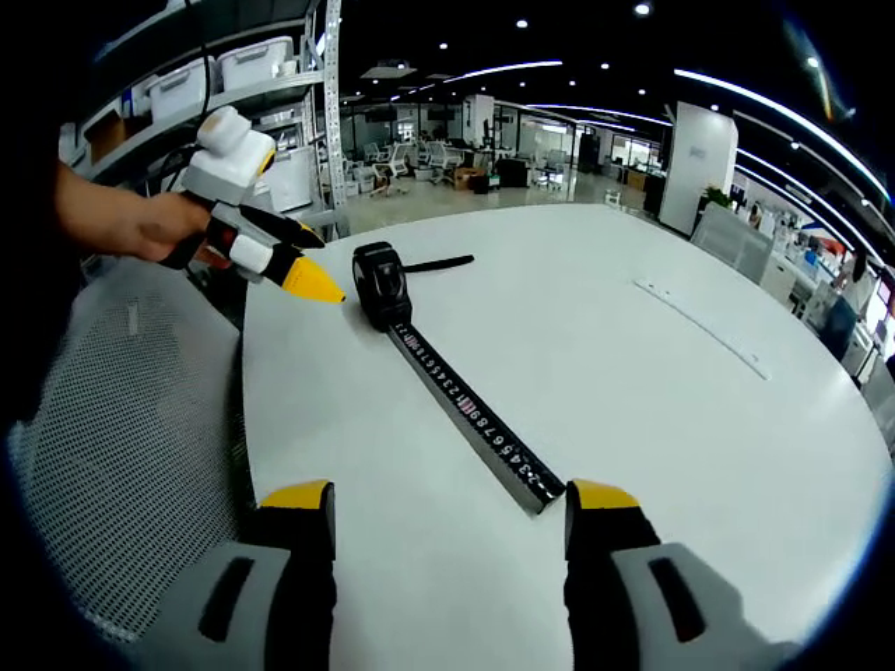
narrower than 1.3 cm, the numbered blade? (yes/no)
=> no
